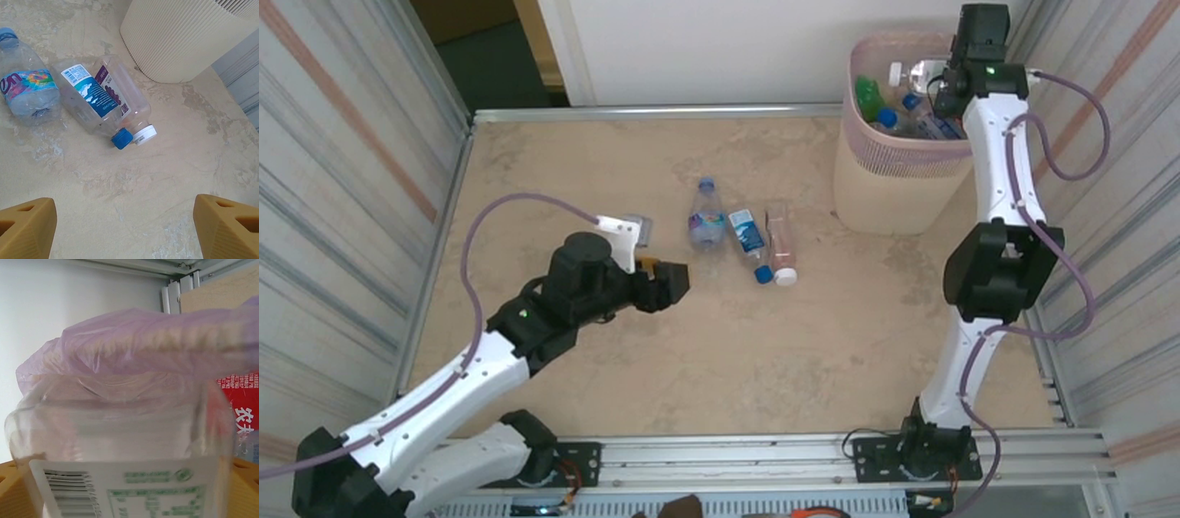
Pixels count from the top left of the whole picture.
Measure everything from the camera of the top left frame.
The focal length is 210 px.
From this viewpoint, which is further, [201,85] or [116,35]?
[201,85]

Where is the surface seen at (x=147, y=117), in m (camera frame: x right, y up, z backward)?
(0.029, 0.020, -0.349)

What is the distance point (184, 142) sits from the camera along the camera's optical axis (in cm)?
44.4

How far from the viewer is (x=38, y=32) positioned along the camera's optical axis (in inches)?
15.21

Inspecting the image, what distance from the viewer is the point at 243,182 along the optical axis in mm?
479

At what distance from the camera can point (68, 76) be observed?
11.91 inches

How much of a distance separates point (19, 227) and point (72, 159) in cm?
24.4

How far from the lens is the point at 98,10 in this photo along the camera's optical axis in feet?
1.700

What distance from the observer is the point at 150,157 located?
1.244 ft

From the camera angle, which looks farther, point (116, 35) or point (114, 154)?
point (116, 35)

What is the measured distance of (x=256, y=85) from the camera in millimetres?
667

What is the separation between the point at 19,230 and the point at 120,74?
30.5 centimetres

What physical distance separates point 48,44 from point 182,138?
0.323 m

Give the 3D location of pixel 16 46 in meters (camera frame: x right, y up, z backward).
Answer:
(-0.168, 0.124, -0.304)

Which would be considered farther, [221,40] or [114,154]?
[221,40]

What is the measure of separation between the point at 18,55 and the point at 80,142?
0.510 ft

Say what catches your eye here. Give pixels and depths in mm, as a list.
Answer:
- desk [183, 162]: 416 mm
- rainbow-label bottle [26, 89]: 263 mm
- bin [177, 43]: 399 mm
- white-capped bottle [126, 105]: 331 mm
- barcode bottle [86, 100]: 301 mm

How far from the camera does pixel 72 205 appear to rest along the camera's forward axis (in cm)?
27.5
